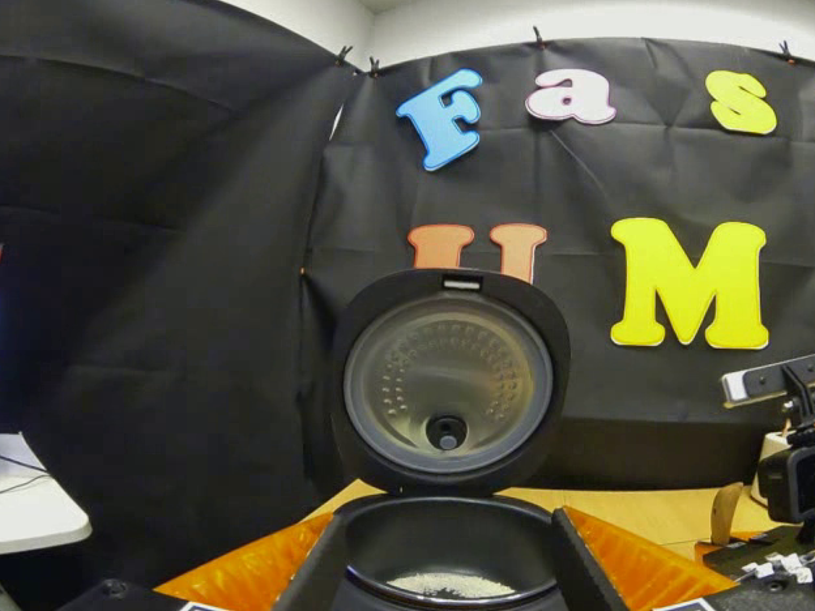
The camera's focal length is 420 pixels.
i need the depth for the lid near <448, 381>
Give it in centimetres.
I'd estimate 40.6cm.

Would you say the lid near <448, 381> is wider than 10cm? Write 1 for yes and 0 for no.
1

